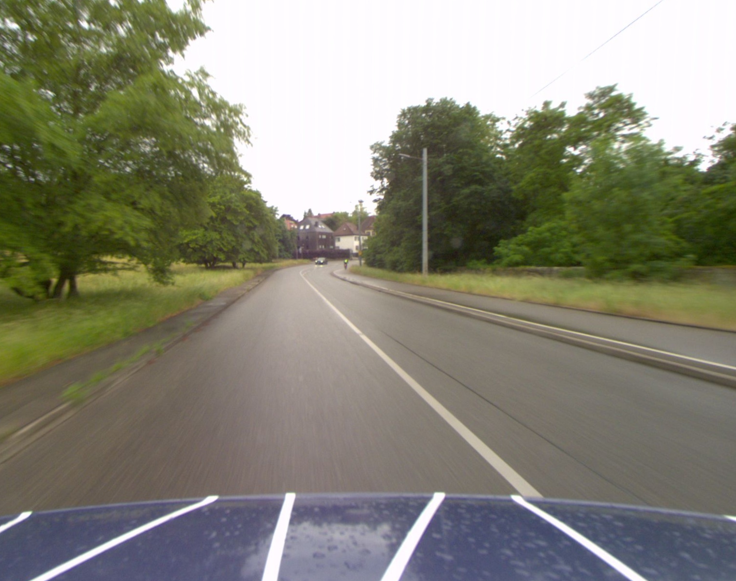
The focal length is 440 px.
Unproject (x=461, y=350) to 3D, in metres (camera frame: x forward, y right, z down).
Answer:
(8.85, 1.65, 1.13)

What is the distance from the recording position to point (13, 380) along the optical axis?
5298 mm

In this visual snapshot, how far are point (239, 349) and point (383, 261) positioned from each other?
2120 inches

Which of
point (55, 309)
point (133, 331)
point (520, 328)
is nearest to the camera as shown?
point (133, 331)

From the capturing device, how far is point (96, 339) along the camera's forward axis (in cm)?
763

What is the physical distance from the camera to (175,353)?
8242mm

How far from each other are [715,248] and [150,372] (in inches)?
1430

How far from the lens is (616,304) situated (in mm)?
13520

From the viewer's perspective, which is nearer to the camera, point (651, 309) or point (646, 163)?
point (651, 309)

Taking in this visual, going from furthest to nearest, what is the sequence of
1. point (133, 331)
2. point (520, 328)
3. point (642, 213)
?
point (642, 213) > point (520, 328) > point (133, 331)

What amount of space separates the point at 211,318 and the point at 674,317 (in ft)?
38.0

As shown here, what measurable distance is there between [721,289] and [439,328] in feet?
27.2

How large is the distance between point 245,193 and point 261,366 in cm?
4021

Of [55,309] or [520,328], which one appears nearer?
[520,328]

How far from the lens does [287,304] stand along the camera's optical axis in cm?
1834

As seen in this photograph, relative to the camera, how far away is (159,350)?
783cm

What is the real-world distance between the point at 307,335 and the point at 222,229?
116ft

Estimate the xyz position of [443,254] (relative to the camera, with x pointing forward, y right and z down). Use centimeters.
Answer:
(4552, 687, -365)

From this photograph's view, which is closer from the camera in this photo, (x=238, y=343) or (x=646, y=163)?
(x=238, y=343)

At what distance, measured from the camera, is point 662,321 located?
11.2 m

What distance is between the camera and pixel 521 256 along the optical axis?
1093 inches

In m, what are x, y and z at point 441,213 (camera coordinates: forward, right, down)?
(36.15, 5.35, -6.11)

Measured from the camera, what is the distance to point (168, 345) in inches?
341
